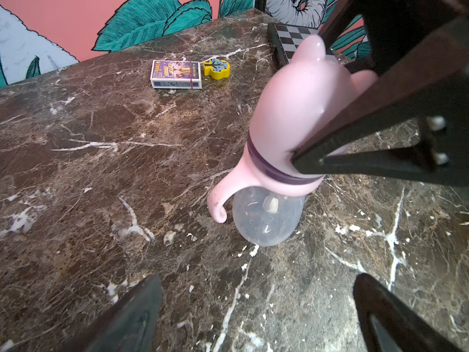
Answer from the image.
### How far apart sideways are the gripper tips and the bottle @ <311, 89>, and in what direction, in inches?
It's 1.2 inches to the right.

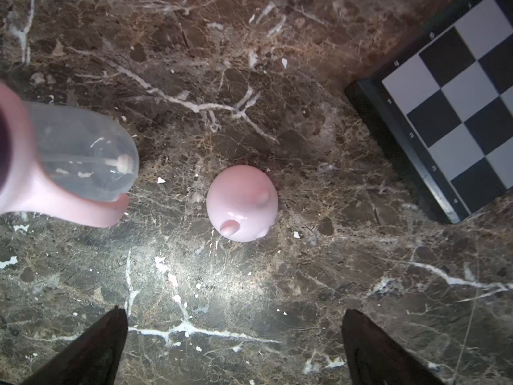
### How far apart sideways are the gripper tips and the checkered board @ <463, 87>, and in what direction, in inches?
It's 7.3 inches to the right.

